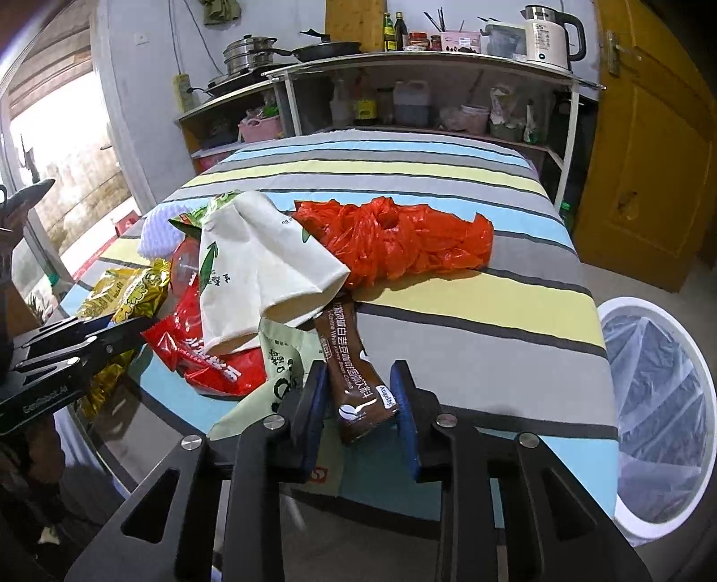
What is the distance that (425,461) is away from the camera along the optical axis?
0.064 metres

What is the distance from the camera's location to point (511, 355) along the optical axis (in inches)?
4.88

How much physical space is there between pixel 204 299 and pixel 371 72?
49.84 inches

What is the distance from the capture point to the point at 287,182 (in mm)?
313

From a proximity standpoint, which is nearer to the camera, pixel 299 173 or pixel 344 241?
pixel 344 241

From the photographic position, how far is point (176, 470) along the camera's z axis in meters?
0.051

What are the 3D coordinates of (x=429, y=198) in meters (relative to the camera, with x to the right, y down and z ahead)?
(0.069, -0.098, 0.244)

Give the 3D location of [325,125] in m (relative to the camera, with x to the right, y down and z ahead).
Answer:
(-0.145, -0.810, 1.078)

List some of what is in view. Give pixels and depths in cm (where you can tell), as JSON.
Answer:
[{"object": "white lined bin", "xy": [659, 412]}, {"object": "brown coffee sachet", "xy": [352, 372], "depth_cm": 11.7}, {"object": "orange plastic bag", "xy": [399, 240], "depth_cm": 14.1}]

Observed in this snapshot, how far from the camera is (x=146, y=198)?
1.052 m

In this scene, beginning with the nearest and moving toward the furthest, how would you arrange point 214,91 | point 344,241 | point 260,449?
point 260,449, point 344,241, point 214,91

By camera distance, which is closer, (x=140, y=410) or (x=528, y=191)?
(x=140, y=410)

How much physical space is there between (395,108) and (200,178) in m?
0.920

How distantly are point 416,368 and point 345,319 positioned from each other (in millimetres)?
44

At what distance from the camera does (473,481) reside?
5.1 centimetres

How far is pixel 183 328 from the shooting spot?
0.138 meters

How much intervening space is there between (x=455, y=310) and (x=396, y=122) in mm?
1176

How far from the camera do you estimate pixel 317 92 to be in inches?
37.68
